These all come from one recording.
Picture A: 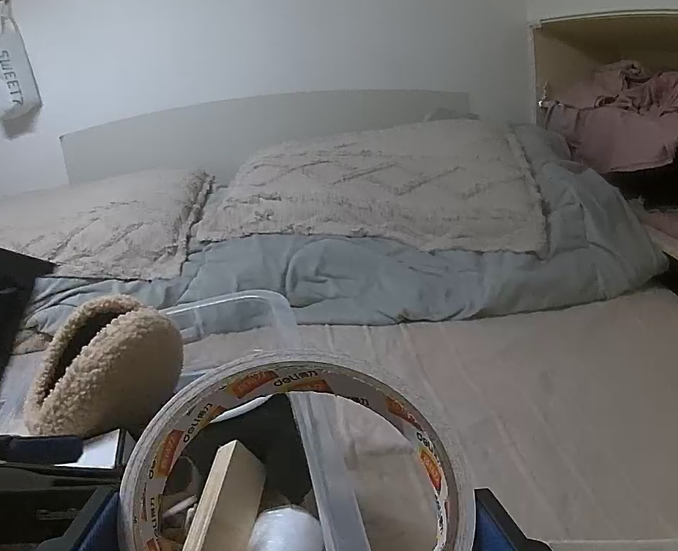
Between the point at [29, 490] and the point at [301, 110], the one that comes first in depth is the point at [29, 490].
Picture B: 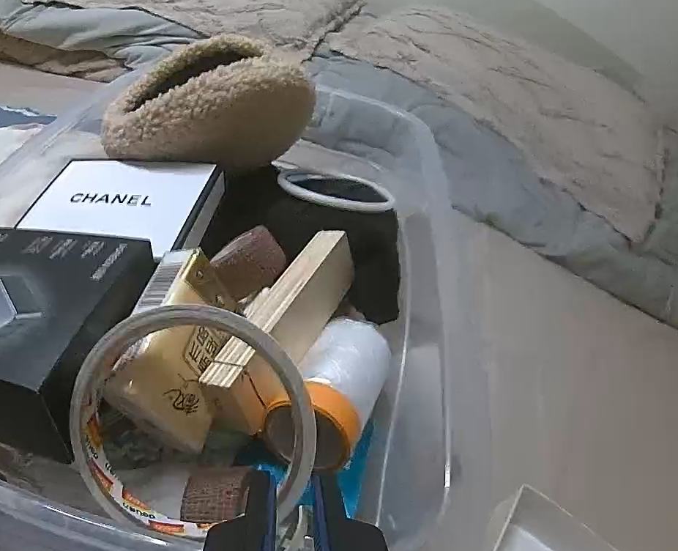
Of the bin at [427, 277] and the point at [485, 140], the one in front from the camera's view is the bin at [427, 277].
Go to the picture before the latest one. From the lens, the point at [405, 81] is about 119.8 centimeters away.
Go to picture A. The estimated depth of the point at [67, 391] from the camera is 26.5 centimeters.
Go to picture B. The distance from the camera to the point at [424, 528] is 12.4 centimeters.
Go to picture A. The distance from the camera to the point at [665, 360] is 59.7 centimeters.
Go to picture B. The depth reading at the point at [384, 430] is 20.9 centimeters.
